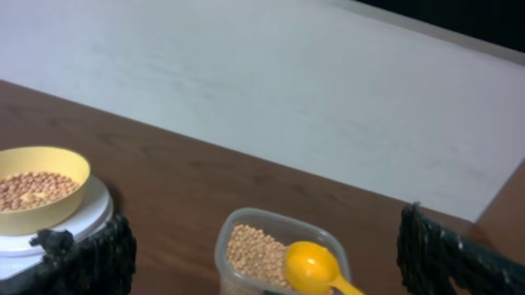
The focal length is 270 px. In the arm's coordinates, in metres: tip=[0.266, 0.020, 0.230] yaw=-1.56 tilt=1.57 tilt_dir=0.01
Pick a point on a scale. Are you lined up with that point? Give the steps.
Scale: pixel (20, 255)
Going straight down, the gripper lands: below the picture
Gap right in the picture ~ -0.204 m
Gap up in the picture ~ 0.129 m
Picture right, in the arm's axes = (cos(yaw), sin(yaw)) = (cos(-1.56), sin(-1.56)) = (0.011, -1.000)
Picture up, in the arm's axes = (-sin(yaw), cos(yaw)) = (1.000, 0.011)
Move = gap right * picture right + gap up * picture up = -0.204 * (0.011, -1.000) + 0.129 * (1.000, 0.011) = (0.127, 0.205) m
Goal = tip + move = (0.266, 0.020) + (0.127, 0.205) = (0.393, 0.225) m
Distance to move = sqrt(0.127**2 + 0.205**2) = 0.241 m
Lined up (within 0.02 m)? 0.241 >= 0.02, so no
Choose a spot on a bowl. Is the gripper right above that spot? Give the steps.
Bowl: pixel (31, 159)
Going straight down, the gripper lands: below the picture
Gap right in the picture ~ -0.260 m
Gap up in the picture ~ 0.222 m
Picture right, in the arm's axes = (cos(yaw), sin(yaw)) = (cos(-1.56), sin(-1.56)) = (0.011, -1.000)
Picture up, in the arm's axes = (-sin(yaw), cos(yaw)) = (1.000, 0.011)
Move = gap right * picture right + gap up * picture up = -0.260 * (0.011, -1.000) + 0.222 * (1.000, 0.011) = (0.219, 0.262) m
Goal = tip + move = (0.266, 0.020) + (0.219, 0.262) = (0.485, 0.282) m
Distance to move = sqrt(0.219**2 + 0.262**2) = 0.341 m
Lined up (within 0.02 m)? 0.341 >= 0.02, so no
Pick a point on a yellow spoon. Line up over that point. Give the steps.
Yellow spoon: pixel (312, 273)
Going straight down, the gripper lands: below the picture
Gap right in the picture ~ 0.108 m
Gap up in the picture ~ 0.148 m
Picture right, in the arm's axes = (cos(yaw), sin(yaw)) = (cos(-1.56), sin(-1.56)) = (0.011, -1.000)
Picture up, in the arm's axes = (-sin(yaw), cos(yaw)) = (1.000, 0.011)
Move = gap right * picture right + gap up * picture up = 0.108 * (0.011, -1.000) + 0.148 * (1.000, 0.011) = (0.149, -0.106) m
Goal = tip + move = (0.266, 0.020) + (0.149, -0.106) = (0.415, -0.086) m
Distance to move = sqrt(0.149**2 + (-0.106)**2) = 0.183 m
Lined up already (within 0.02 m)? 0.183 >= 0.02, so no
